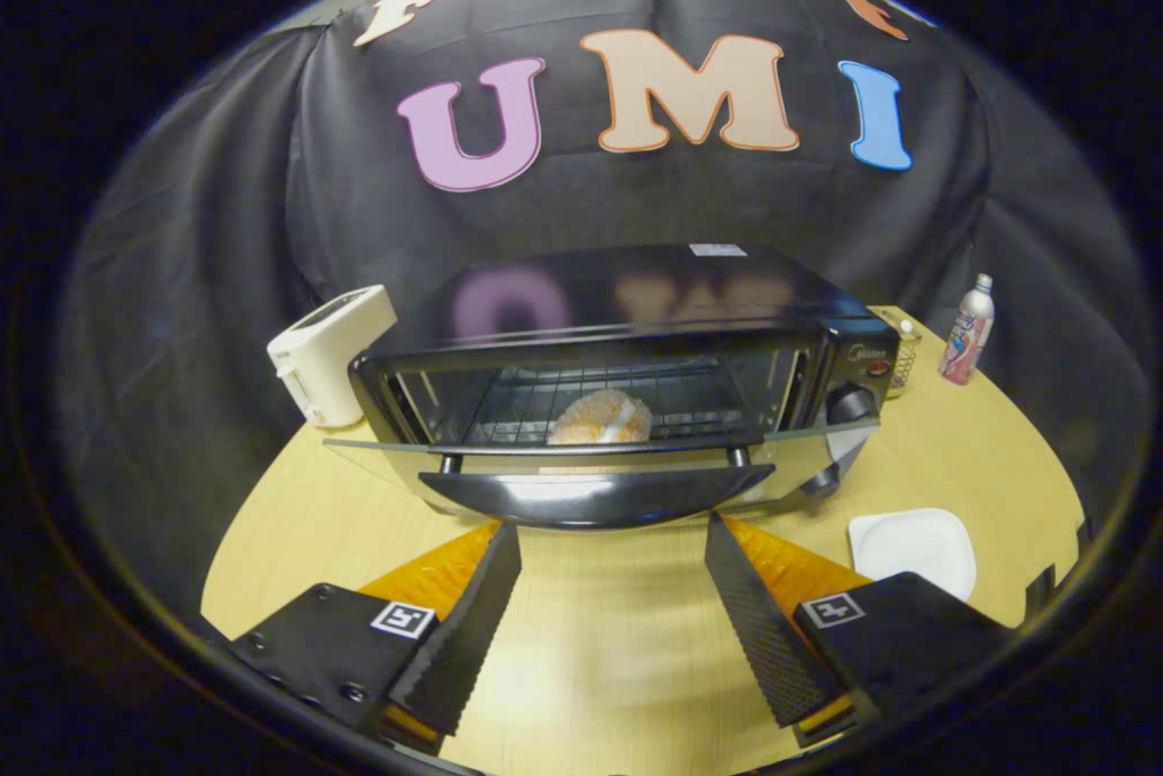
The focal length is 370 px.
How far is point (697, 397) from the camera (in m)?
0.37
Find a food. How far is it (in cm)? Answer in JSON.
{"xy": [608, 418], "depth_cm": 23.8}
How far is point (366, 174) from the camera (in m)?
0.50
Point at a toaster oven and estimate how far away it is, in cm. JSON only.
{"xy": [704, 327], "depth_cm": 18.4}
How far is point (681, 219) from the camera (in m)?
0.58
